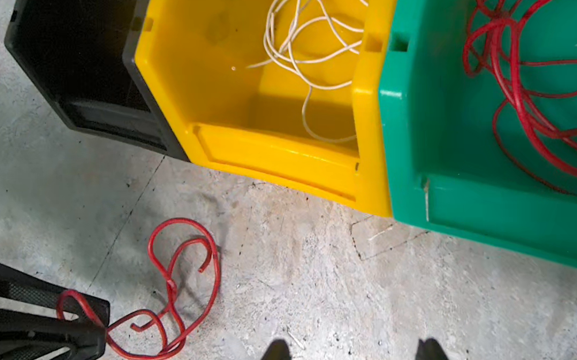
[request] how far away is point (x=178, y=219) from the camera in this shot
Measure in mm. Digits only.
[reply] 271
[request] Who is nearer to the camera, point (x=366, y=226) or point (x=516, y=249)?
[reply] point (x=516, y=249)
[request] Between point (x=162, y=212) and point (x=155, y=46), what's the distance? Measure in mm. Digits only.
[reply] 130
[request] Of point (x=162, y=212) and point (x=372, y=37), which lies nearer to the camera?
[reply] point (x=372, y=37)
[request] Please compute the straight-line distance between point (x=186, y=276) and point (x=372, y=37). Measure in mm. Digits only.
[reply] 196
[request] How far from point (x=516, y=249) is point (x=178, y=219)? Measure in mm. Digits only.
[reply] 204
[request] What is the depth value of point (x=186, y=276)? Measure in mm. Digits only.
[reply] 267
